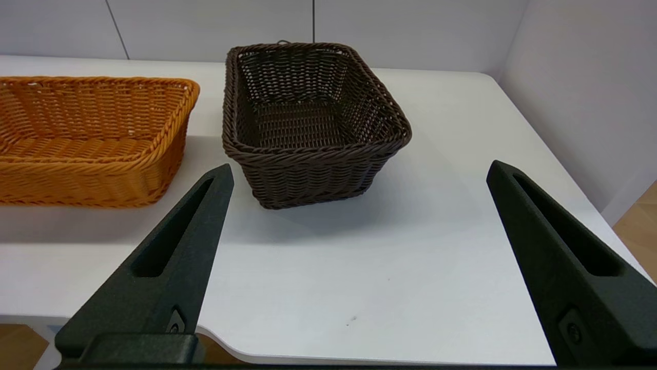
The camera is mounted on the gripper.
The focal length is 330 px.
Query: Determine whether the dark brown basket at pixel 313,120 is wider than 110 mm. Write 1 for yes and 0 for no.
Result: 1
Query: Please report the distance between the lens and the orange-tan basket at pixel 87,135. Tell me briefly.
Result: 474 mm.
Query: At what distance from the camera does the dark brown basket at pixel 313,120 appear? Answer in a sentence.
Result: I'd say 537 mm.
